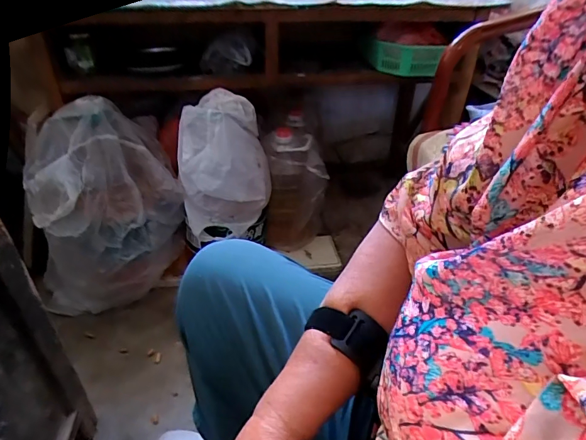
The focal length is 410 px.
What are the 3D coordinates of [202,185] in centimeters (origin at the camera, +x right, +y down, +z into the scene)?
(-20.7, -7.9, 92.8)

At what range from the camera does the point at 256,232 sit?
42.11 inches

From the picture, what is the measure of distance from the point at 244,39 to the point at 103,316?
30.27 inches

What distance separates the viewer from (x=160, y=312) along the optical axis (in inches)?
40.18

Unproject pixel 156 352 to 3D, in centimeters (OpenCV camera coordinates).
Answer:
(-31.5, 30.6, 93.9)

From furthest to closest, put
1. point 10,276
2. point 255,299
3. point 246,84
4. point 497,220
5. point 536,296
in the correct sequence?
point 246,84 → point 10,276 → point 255,299 → point 497,220 → point 536,296

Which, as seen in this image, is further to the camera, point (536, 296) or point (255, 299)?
point (255, 299)

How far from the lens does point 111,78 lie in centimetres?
101.2

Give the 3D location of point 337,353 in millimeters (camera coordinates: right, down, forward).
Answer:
(33, 99, 303)

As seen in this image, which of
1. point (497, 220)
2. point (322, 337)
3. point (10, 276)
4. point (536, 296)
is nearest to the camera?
point (536, 296)

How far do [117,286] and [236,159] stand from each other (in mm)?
416

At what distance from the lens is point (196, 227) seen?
100.8cm

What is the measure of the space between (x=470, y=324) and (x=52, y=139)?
0.907m

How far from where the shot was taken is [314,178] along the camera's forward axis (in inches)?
44.80

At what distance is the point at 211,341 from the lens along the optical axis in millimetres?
439

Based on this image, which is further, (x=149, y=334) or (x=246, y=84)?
(x=246, y=84)

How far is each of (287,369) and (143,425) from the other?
2.111 ft

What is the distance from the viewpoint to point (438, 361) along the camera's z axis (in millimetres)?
191

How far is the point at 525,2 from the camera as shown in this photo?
3.902 feet

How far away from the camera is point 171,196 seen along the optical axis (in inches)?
37.57

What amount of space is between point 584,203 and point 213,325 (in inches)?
14.41

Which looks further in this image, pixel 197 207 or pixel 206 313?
pixel 197 207

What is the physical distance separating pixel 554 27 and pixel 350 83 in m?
0.889
